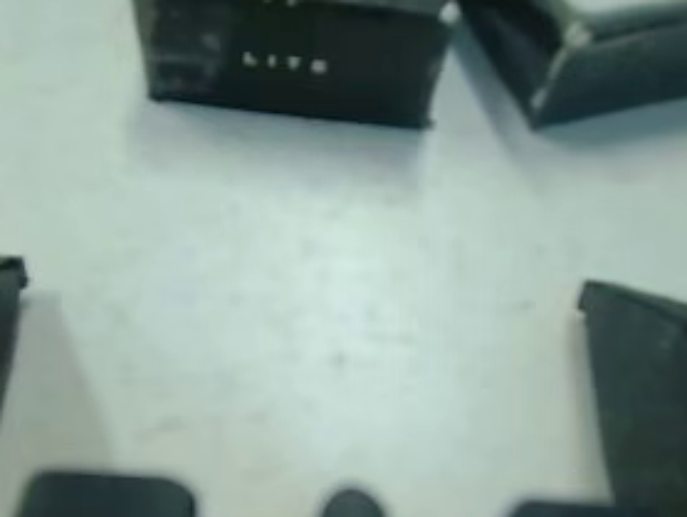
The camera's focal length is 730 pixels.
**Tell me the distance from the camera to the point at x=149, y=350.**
111 millimetres

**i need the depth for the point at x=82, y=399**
105 millimetres

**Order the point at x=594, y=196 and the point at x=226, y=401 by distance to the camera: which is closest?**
the point at x=226, y=401

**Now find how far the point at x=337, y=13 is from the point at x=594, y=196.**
55 millimetres

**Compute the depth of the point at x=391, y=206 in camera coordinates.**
131 millimetres

